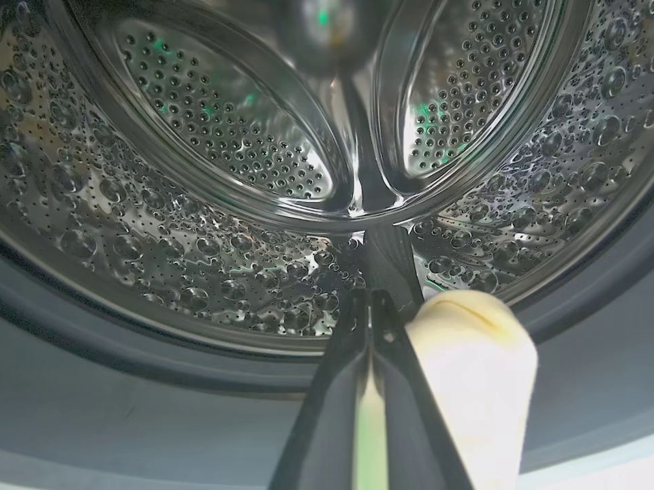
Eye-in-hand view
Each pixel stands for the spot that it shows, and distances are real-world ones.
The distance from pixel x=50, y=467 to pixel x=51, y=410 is 22 mm.
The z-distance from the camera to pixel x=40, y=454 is 134 mm.
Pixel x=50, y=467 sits 135 mm from the camera.
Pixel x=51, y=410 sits 144 mm from the camera.
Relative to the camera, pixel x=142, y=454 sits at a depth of 151 mm.
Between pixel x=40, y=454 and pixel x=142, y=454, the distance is 37 mm.
